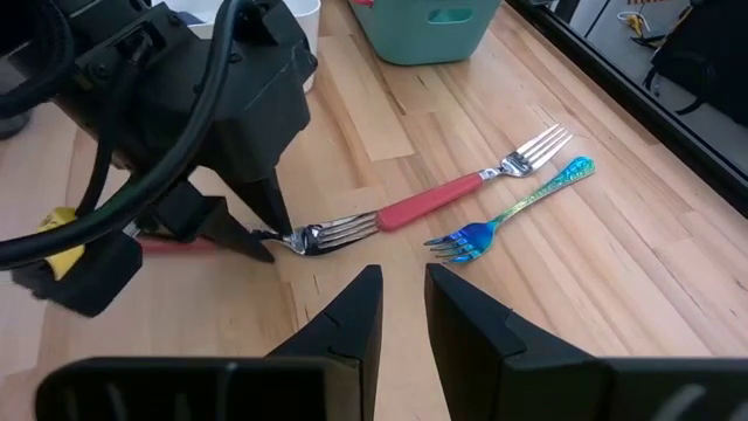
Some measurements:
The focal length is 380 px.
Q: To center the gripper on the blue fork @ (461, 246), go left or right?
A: Right, I think.
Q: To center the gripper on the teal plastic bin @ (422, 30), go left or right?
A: Right, I think.
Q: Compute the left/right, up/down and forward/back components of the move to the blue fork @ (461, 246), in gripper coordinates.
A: In the gripper's own frame, the offset from the fingertips to the blue fork @ (461, 246) is 5.4 centimetres to the right, 6.3 centimetres down and 15.2 centimetres forward.
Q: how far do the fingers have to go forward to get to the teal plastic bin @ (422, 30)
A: 32.1 centimetres or so.
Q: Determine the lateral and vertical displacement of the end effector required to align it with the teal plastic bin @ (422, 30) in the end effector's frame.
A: The gripper should go 4.0 centimetres to the right and 9.3 centimetres up.
